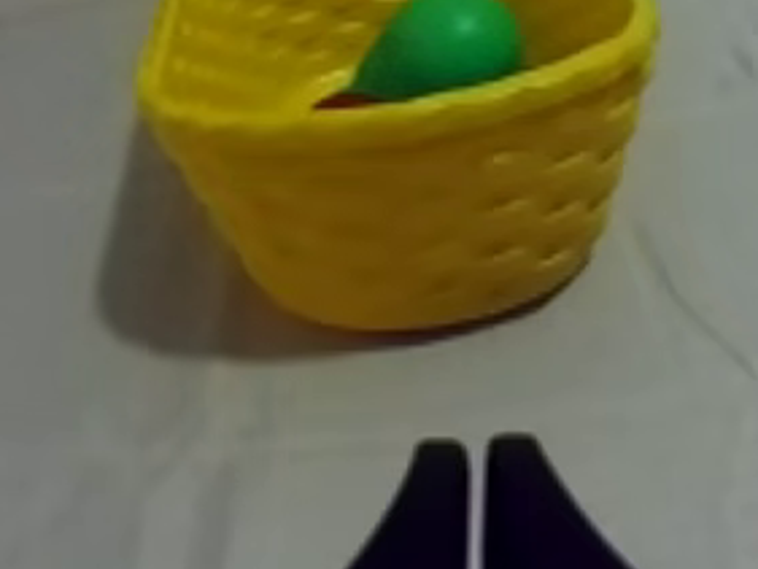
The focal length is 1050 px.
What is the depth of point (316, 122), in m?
0.31
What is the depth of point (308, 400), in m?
0.37
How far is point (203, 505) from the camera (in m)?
0.33
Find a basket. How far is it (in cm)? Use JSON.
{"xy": [408, 187], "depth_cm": 32.6}
